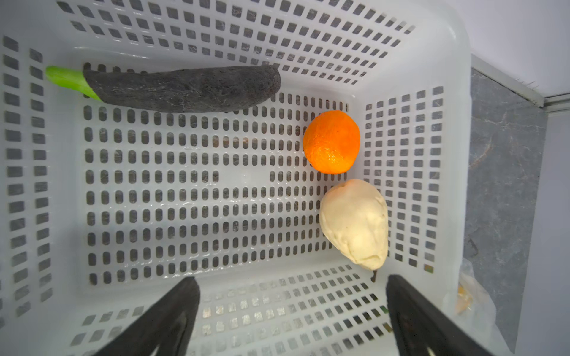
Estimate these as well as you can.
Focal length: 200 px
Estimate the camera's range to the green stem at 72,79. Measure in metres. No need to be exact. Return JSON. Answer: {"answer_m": 0.14}
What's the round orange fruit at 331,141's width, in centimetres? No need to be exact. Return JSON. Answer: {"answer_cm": 6}
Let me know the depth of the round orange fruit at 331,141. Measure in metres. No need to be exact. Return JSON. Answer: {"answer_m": 0.19}
